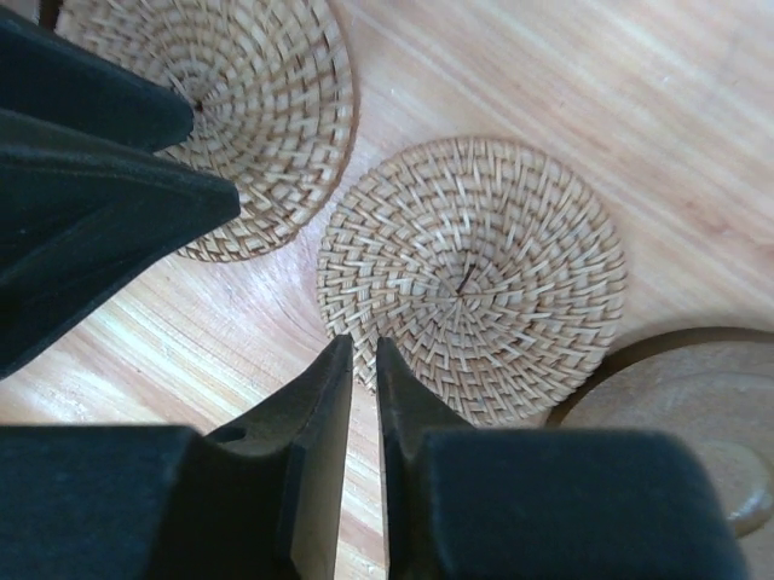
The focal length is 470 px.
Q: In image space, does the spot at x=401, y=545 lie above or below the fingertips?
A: The spot at x=401, y=545 appears below the fingertips in the photo.
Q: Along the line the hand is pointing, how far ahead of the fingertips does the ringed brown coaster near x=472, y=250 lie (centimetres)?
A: About 2.4 centimetres, forward only.
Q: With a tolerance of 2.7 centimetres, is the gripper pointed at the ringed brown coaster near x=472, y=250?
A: no
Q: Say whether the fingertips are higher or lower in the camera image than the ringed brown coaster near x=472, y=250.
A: The fingertips are lower in the camera image.
